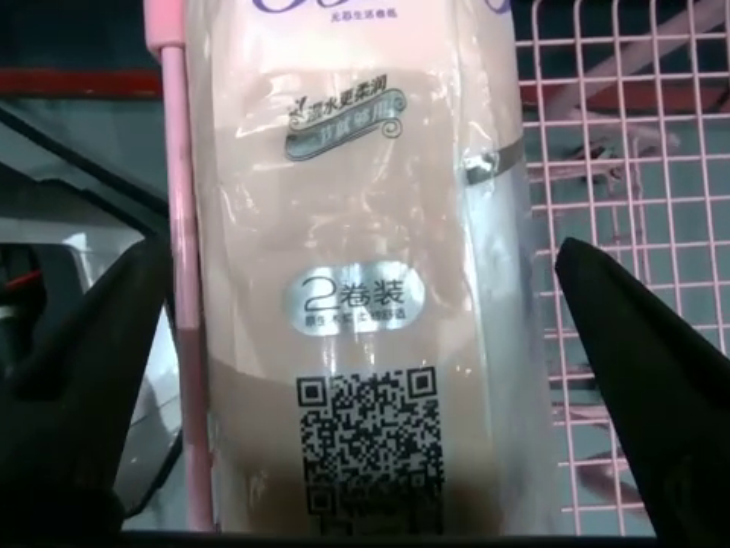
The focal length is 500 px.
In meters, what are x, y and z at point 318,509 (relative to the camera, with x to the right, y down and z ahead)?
(-0.009, 0.046, 0.097)

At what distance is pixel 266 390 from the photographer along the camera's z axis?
0.097 metres

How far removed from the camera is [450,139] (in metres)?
0.096

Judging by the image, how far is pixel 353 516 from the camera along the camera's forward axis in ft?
0.318

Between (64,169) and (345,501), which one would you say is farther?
(64,169)

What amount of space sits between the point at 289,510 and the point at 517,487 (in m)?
0.046

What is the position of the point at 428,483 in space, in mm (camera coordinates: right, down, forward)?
(12, 40, 97)

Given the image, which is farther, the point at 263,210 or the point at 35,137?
the point at 35,137

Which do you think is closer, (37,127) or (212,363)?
(212,363)

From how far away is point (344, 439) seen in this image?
9.6 cm

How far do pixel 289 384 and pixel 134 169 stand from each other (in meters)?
0.755

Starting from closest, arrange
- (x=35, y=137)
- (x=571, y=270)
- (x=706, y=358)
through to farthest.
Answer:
(x=706, y=358), (x=571, y=270), (x=35, y=137)

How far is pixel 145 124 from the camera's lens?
744 mm

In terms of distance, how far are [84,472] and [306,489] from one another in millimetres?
40

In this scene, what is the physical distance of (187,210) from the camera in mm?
133

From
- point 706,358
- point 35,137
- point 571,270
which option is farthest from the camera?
point 35,137

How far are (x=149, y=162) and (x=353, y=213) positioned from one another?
0.748 meters

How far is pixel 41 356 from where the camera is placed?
8.0cm

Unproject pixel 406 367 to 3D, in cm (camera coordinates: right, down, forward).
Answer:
(0.7, 1.7, 9.4)

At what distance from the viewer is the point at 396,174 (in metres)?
0.093

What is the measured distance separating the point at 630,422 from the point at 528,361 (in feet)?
0.071

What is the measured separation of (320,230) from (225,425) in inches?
1.75

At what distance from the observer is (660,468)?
0.084 m
